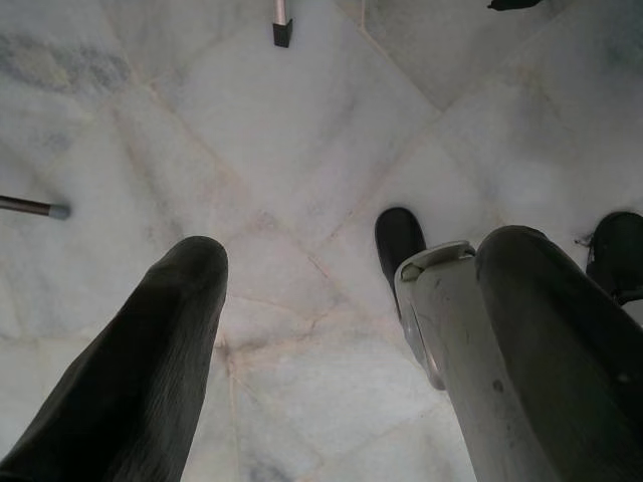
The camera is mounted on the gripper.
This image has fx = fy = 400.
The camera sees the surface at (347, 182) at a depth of 59.5 cm.
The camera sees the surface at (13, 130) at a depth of 63.9 cm.
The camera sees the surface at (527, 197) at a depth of 57.2 cm.
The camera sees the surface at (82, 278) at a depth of 67.1 cm.
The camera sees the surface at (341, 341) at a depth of 63.3 cm.
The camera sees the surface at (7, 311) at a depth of 70.1 cm.
